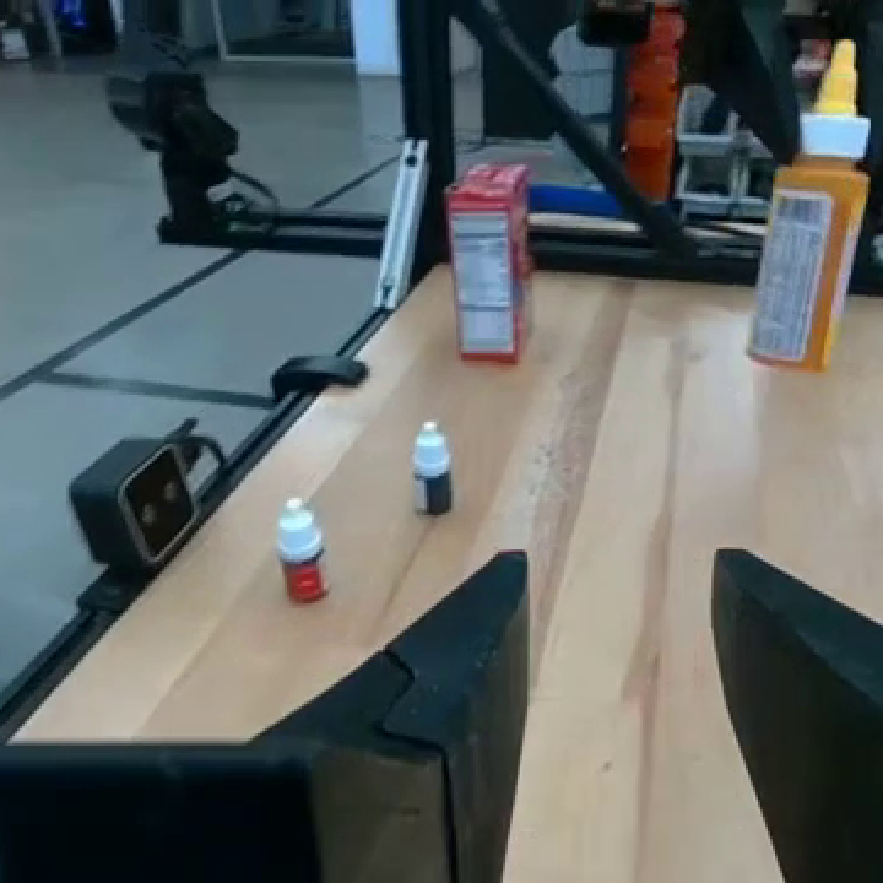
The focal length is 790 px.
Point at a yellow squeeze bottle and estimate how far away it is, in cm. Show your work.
Location: (822, 185)
Endpoints: (774, 194), (863, 213)
Span in the image = √((863 − 774)² + (213 − 194)²) = 91 px
Actual span ≈ 3.4 cm
Distance = focal length × actual span ÷ span in the image = 790 × 3.4 ÷ 91 = 29.5 cm
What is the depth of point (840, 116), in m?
0.29
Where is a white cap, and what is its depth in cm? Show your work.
Location: (300, 540)
Endpoints: (300, 499), (300, 560)
Span in the image = 560 − 499 = 61 px
Actual span ≈ 2.6 cm
Distance = focal length × actual span ÷ span in the image = 790 × 2.6 ÷ 61 = 33.7 cm
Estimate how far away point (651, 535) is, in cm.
39.7
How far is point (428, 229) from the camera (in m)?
0.70
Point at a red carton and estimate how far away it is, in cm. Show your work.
Location: (484, 197)
Endpoints: (487, 165), (492, 358)
Span in the image = √((492 − 487)² + (358 − 165)²) = 193 px
Actual span ≈ 12.7 cm
Distance = focal length × actual span ÷ span in the image = 790 × 12.7 ÷ 193 = 52.0 cm
